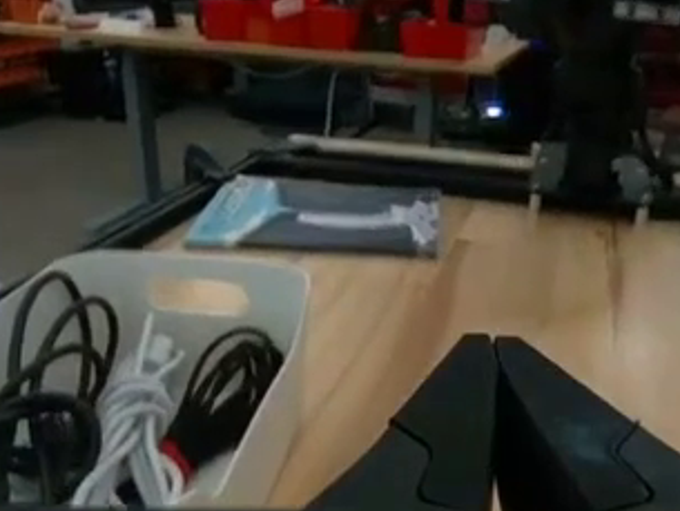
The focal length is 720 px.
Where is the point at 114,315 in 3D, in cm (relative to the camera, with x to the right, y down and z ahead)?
(-11.9, 3.2, 40.8)

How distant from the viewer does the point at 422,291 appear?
1.803 ft

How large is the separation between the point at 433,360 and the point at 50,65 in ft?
16.296

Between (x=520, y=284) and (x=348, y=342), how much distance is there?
161 mm

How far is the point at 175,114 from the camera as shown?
14.563 ft

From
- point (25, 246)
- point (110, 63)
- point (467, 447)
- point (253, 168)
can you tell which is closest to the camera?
point (467, 447)

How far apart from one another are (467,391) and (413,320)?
42.7cm

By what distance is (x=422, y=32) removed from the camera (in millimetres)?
2226

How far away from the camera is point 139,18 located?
112.35 inches

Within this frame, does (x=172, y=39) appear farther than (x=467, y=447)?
Yes

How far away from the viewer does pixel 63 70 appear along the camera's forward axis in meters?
4.838

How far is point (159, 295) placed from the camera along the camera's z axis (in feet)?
1.350

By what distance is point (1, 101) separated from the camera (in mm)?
4704

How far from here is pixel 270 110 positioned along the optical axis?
3280 mm

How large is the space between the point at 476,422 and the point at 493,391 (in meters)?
0.010

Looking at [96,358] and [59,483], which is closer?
[59,483]

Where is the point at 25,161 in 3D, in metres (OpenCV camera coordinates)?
(-1.641, -0.497, 4.054)
